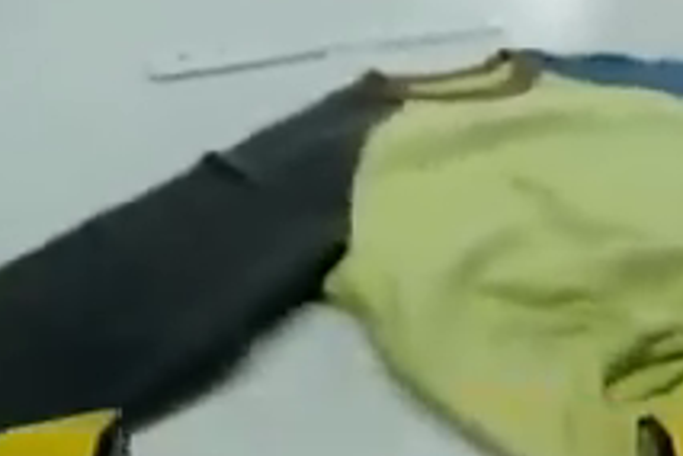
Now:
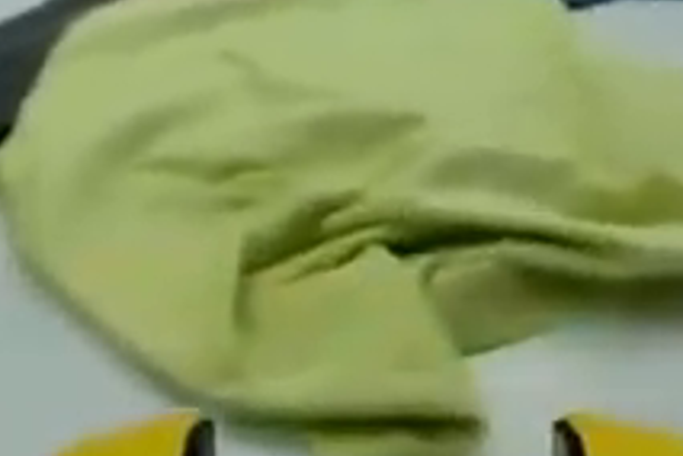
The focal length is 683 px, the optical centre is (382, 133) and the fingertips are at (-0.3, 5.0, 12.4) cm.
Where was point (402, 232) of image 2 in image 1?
out of view
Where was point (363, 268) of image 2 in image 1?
out of view
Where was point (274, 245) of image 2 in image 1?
[613, 370]
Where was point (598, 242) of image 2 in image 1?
out of view
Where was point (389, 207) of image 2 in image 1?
out of view
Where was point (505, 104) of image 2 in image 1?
out of view
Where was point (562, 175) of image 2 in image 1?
out of view
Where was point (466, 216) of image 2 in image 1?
out of view
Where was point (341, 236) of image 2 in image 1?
[667, 361]
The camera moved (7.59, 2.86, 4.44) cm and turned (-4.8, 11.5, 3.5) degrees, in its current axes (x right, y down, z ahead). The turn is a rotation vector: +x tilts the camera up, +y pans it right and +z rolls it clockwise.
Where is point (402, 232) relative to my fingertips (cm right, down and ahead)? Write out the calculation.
In image 1: out of view, so can't triangulate
Depth by eye: about 20.3 cm
Right of the camera = (x - centre x) * depth / focal length = (402 - 382) * 20.3 / 683 = 0.6 cm
Down from the camera = (y - centre y) * depth / focal length = (232 - 133) * 20.3 / 683 = 2.9 cm
Offset = (right, down, depth) - fingertips = (0.6, 2.9, 20.3) - (-0.3, 5.0, 12.4) = (0.9, -2.1, 7.9) cm
Between the fingers? no
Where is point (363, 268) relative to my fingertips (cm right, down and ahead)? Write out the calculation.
In image 1: out of view, so can't triangulate
Depth by eye: about 18.9 cm
Right of the camera = (x - centre x) * depth / focal length = (363 - 382) * 18.9 / 683 = -0.5 cm
Down from the camera = (y - centre y) * depth / focal length = (268 - 133) * 18.9 / 683 = 3.7 cm
Offset = (right, down, depth) - fingertips = (-0.5, 3.7, 18.9) - (-0.3, 5.0, 12.4) = (-0.2, -1.3, 6.5) cm
Between the fingers? no
